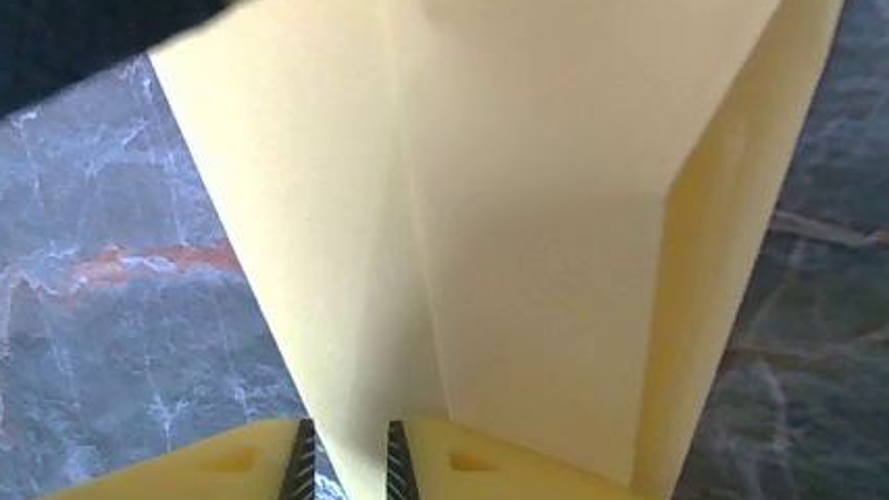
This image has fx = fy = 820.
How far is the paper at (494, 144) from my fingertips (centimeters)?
4.1 centimeters

